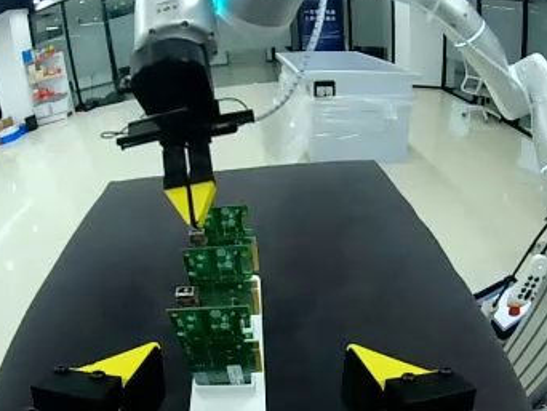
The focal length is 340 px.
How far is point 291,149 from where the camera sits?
2.929 metres

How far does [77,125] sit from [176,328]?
547.1cm

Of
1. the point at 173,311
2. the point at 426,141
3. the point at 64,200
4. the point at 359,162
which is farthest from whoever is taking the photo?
the point at 426,141

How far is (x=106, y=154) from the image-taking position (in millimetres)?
3304

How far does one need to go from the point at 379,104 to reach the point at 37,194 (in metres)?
3.126

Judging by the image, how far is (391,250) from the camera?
0.531m

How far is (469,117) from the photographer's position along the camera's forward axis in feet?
13.814

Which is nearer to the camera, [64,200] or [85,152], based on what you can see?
[64,200]

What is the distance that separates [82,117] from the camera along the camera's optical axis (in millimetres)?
5074

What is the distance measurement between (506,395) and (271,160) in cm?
258.2

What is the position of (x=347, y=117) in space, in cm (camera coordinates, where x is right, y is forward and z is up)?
(56.1, 244.5, 66.6)

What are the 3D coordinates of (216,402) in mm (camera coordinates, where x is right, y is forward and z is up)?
(-59, 308, -207)

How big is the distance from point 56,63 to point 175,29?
20.058ft

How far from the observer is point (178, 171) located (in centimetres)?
30.2

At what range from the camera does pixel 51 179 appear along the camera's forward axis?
287.3 centimetres

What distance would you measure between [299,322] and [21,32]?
22.884ft

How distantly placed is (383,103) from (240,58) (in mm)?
3379

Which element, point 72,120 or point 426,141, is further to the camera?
point 72,120

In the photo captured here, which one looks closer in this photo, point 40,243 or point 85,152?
point 40,243

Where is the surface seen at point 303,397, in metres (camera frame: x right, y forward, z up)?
(0.033, 0.317, -0.204)

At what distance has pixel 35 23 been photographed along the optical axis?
176.21 inches

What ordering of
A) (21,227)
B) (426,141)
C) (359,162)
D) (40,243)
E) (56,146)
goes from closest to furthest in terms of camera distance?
(359,162)
(40,243)
(21,227)
(426,141)
(56,146)

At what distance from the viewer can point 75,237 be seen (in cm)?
59.7
